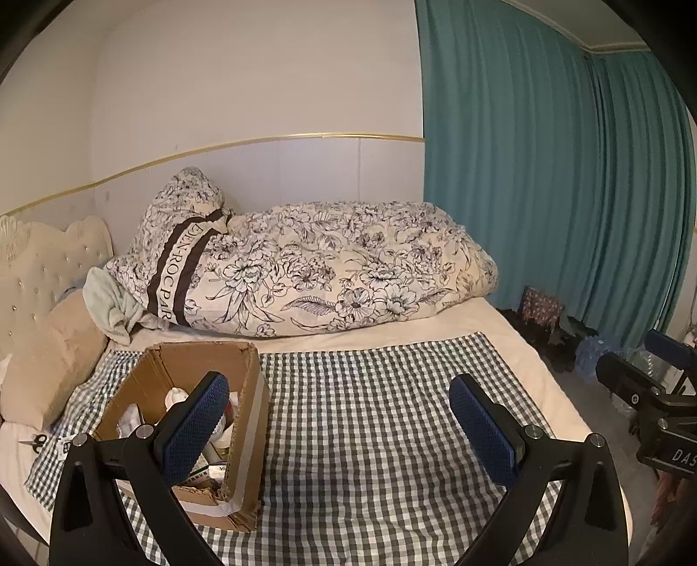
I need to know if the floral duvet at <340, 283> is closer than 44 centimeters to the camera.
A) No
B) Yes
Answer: A
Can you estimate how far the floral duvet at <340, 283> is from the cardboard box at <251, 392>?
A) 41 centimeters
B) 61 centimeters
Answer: A
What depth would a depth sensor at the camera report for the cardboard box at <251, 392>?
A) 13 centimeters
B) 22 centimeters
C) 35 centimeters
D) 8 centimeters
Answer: C
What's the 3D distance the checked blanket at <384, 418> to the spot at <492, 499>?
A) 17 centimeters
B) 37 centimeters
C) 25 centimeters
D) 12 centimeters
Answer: C
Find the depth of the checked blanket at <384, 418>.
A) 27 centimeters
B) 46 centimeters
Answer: B
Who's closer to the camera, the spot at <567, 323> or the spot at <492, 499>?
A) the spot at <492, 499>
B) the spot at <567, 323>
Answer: A
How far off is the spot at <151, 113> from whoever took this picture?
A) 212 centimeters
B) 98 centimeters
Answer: B
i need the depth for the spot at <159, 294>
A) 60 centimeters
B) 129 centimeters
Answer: A
